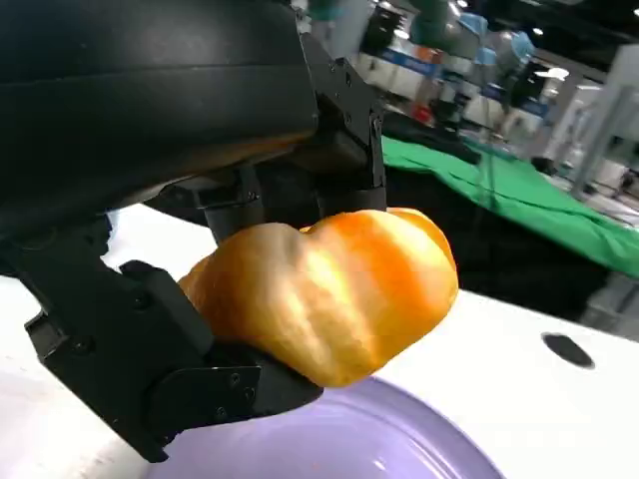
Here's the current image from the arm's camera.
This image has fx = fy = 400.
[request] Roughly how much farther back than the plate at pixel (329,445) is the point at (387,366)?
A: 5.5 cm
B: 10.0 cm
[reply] B: 10.0 cm
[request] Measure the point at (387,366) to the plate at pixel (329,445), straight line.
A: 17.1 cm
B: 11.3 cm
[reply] B: 11.3 cm
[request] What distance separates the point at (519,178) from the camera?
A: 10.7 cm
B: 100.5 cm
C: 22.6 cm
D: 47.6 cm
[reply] B: 100.5 cm
